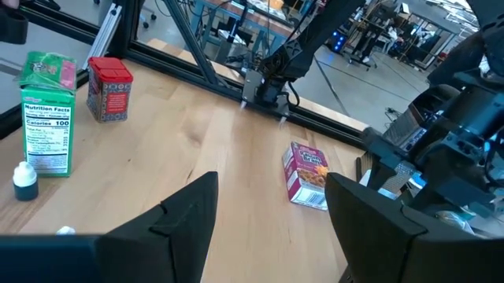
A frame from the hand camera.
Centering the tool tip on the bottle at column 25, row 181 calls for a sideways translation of 23.9 centimetres left.
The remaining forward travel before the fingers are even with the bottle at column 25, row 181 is 12.9 centimetres.
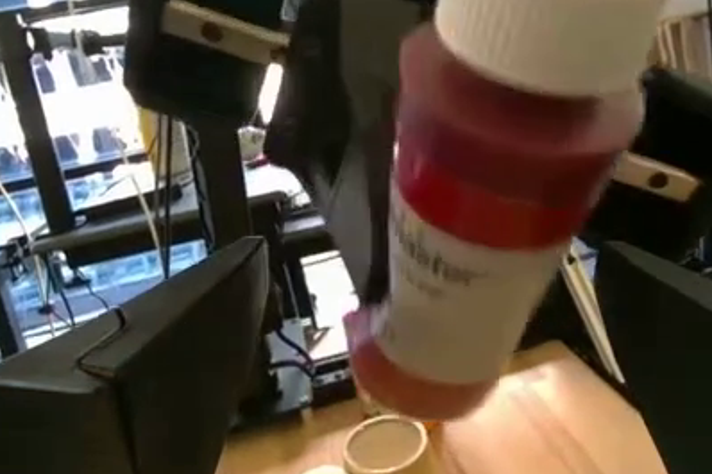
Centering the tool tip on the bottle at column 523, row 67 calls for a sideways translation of 0.7 centimetres right.
